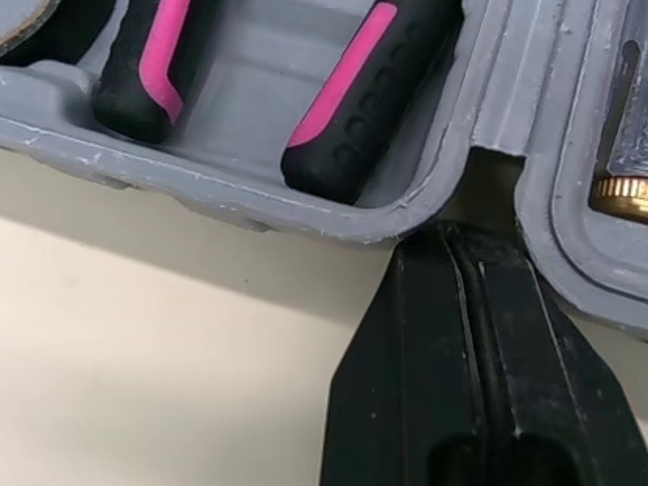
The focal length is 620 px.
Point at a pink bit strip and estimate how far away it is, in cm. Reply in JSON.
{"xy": [377, 22], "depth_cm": 9.5}
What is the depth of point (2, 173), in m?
0.11
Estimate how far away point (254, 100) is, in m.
0.10
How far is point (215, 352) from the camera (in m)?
0.10
